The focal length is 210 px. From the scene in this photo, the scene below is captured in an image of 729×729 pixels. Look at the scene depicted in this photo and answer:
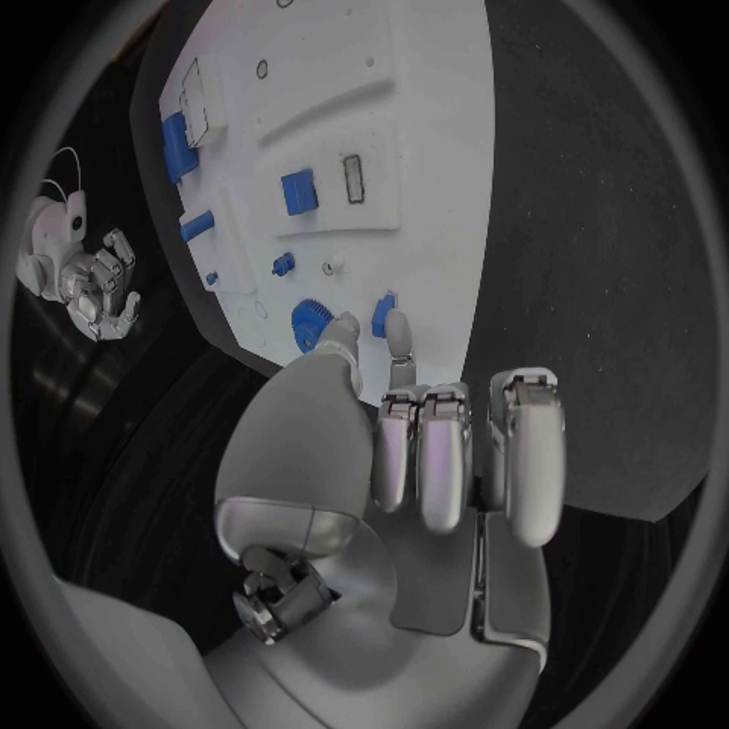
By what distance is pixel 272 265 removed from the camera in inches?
7.68

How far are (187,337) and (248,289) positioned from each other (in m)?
0.95

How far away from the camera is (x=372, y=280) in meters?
0.15

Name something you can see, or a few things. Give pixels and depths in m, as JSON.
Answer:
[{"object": "small blue peg", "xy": [381, 309], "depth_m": 0.147}]

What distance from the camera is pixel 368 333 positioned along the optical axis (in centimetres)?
18.8

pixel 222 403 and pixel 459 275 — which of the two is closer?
pixel 459 275

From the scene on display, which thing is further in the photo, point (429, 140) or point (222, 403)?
point (222, 403)

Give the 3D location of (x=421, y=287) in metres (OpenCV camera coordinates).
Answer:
(0.037, -0.043, 0.139)

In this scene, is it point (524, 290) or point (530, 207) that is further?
point (524, 290)

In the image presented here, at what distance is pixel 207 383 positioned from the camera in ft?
2.11

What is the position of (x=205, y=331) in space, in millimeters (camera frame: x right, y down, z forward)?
(-455, -72, 465)

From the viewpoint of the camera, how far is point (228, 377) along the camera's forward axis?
65.5cm

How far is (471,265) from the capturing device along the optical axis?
0.374 feet

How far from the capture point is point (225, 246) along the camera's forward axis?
0.19 m

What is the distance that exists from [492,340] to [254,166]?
236mm

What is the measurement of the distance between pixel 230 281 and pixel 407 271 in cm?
23.2

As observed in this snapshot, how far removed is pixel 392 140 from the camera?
88mm
